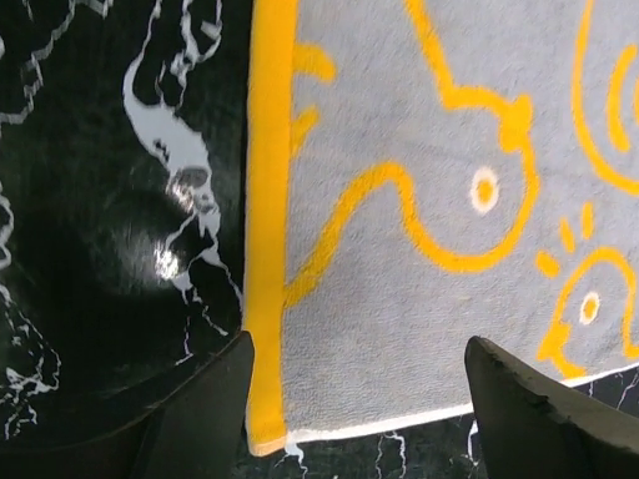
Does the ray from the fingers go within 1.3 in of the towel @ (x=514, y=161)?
No.
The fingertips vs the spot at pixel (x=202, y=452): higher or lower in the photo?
The fingertips are higher in the photo.
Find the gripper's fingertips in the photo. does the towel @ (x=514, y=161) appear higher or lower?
The towel @ (x=514, y=161) is higher in the photo.
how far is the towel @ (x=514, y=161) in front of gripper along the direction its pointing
I'd say 10.7 cm.
